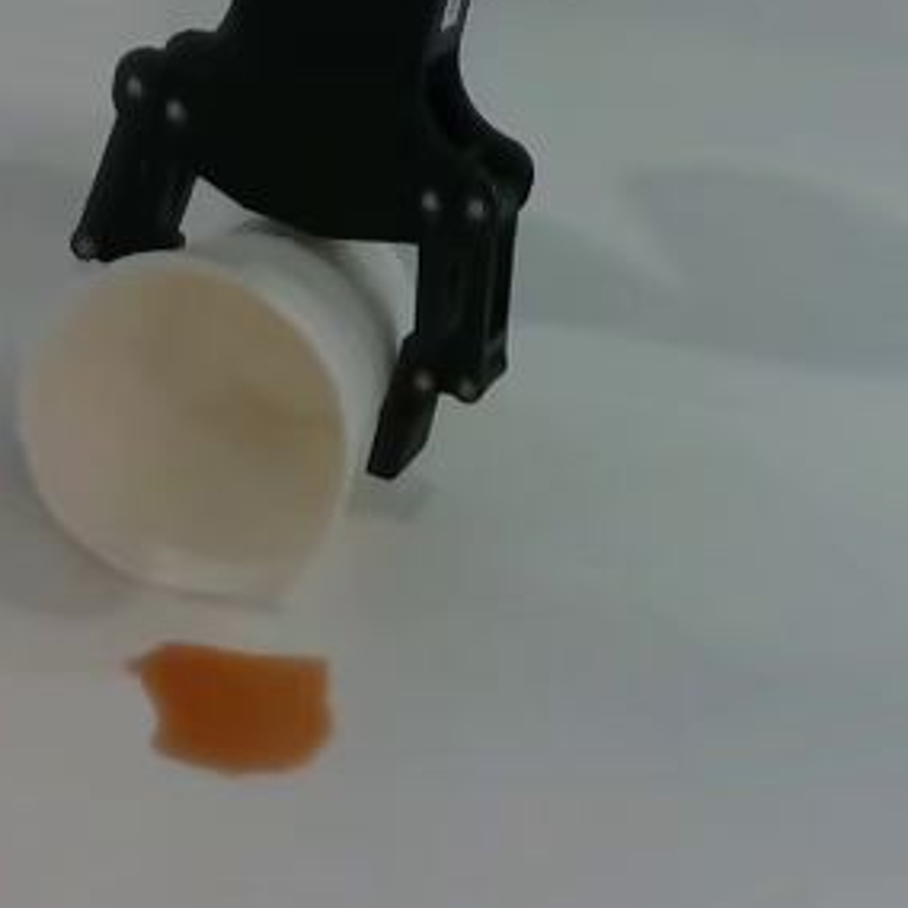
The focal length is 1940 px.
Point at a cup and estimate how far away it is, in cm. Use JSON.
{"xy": [193, 417], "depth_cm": 39.8}
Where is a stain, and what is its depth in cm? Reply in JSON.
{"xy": [238, 708], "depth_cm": 37.4}
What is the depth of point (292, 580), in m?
0.394
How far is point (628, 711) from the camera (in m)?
0.393
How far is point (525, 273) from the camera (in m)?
0.553
